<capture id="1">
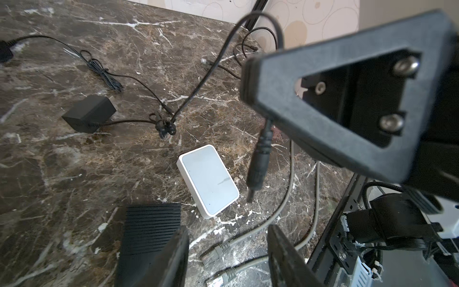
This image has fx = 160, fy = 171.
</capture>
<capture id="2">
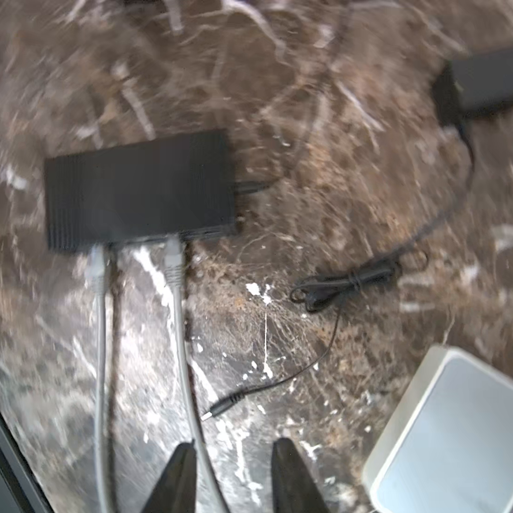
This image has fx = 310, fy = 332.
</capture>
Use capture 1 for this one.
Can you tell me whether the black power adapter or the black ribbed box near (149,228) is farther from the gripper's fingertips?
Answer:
The black power adapter.
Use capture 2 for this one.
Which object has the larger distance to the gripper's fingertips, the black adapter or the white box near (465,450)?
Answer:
The black adapter.
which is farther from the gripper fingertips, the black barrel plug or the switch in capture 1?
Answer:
The switch.
